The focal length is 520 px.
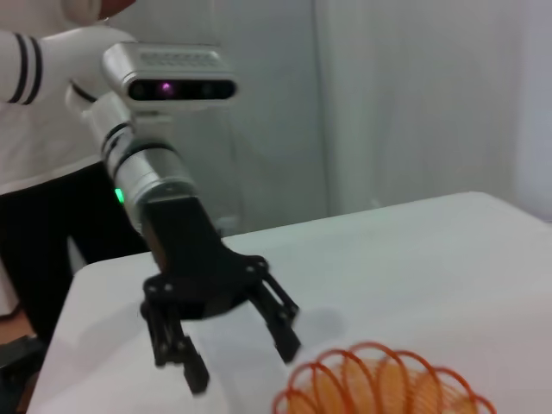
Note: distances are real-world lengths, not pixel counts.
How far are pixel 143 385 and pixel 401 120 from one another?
1.083 metres

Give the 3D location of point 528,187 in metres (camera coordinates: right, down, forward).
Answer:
(0.351, -0.030, 0.752)

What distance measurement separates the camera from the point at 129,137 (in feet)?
1.360

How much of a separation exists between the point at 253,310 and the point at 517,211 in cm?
40.2

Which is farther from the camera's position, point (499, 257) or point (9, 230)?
point (9, 230)

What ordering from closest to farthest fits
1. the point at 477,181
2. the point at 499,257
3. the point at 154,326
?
1. the point at 154,326
2. the point at 499,257
3. the point at 477,181

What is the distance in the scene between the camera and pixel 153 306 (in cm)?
32.0

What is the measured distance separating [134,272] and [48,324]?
80.7 cm

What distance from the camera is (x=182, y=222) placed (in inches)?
14.55

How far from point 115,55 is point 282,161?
177.9cm

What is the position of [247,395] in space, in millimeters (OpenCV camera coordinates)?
(-27, 151, 425)

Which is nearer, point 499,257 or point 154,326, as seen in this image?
point 154,326

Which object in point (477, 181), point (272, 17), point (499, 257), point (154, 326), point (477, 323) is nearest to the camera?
point (154, 326)

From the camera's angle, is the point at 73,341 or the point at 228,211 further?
the point at 228,211

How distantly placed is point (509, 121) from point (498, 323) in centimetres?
55.0

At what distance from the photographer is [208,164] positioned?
2032mm

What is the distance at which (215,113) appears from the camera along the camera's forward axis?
1.983 m

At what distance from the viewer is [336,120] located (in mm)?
1911

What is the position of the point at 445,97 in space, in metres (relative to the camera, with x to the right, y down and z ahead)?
(0.350, -0.237, 1.126)

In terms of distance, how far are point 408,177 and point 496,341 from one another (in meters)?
0.963

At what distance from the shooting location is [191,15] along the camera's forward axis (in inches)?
73.02

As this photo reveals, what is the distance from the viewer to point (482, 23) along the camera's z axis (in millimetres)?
961

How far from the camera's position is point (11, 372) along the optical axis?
4.945ft
